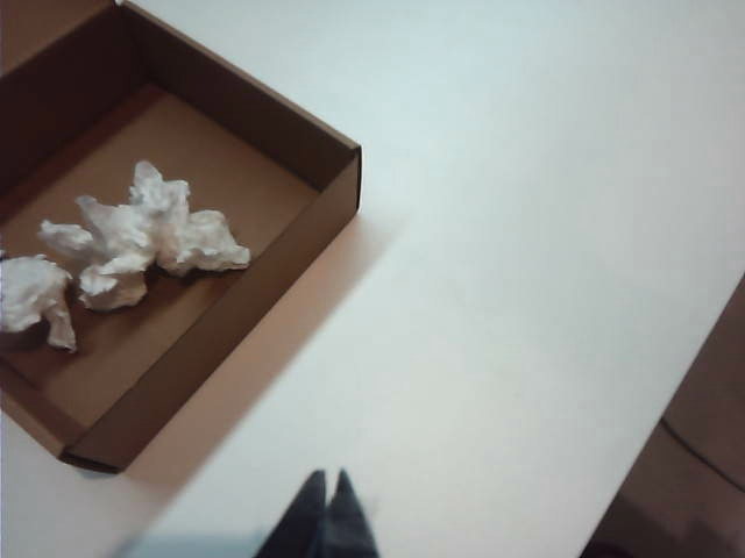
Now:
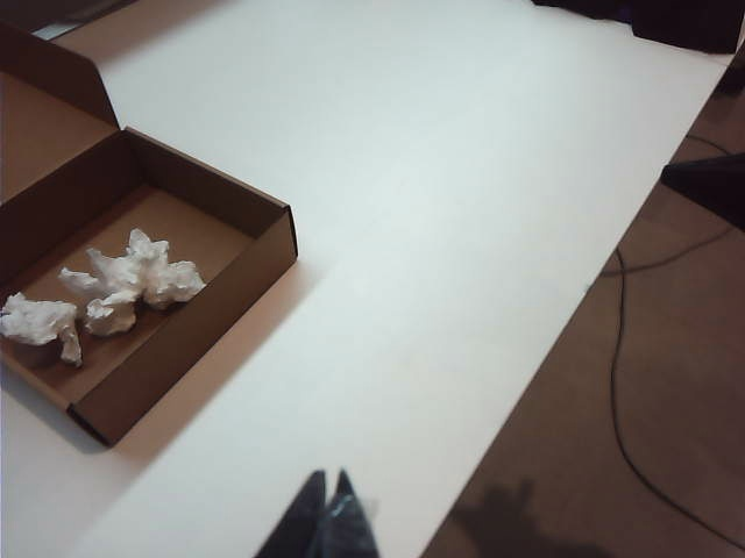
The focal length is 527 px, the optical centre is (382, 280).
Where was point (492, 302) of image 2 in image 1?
[615, 293]
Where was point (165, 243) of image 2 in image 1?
[184, 185]
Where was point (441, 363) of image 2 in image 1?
[549, 376]
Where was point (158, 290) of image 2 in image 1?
[178, 256]
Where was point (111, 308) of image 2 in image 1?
[113, 279]
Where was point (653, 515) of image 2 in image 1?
[666, 456]
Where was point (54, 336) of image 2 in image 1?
[36, 318]
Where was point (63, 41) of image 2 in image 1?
out of view
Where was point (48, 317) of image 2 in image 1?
[27, 290]
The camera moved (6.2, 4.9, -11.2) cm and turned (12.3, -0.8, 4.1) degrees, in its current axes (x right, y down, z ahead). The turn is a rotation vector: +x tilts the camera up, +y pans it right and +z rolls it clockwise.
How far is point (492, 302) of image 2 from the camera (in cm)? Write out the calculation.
Match in image 1: (615, 293)
Lens distortion: small
Corrected for the turn = (615, 293) rotated by (-12.3, 0.8, -4.1) degrees = (634, 391)
Disparity in x = 634 - 492 = 142 px
Pixels from centre = 634 - 382 = 252 px
Depth = (focal length * move right - pixels from centre * move ahead) / disparity = (527 * 6.2 - 252 * (-11.2)) / 142 = (3267.4 - (-2822.4)) / 142 = 6089.8 / 142 = 42.9 cm
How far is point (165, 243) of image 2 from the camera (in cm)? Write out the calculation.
Match in image 1: (184, 185)
Lens distortion: small
Corrected for the turn = (184, 185) rotated by (-12.3, 0.8, -4.1) degrees = (193, 313)
Disparity in y = 313 - 243 = 70 px
Pixels from centre = 313 - 280 = 33 px
Depth = (focal length * move down - pixels from centre * move ahead) / disparity = (527 * 4.9 - 33 * (-11.2)) / 70 = (2582.3 - (-369.6)) / 70 = 2951.9 / 70 = 42.2 cm
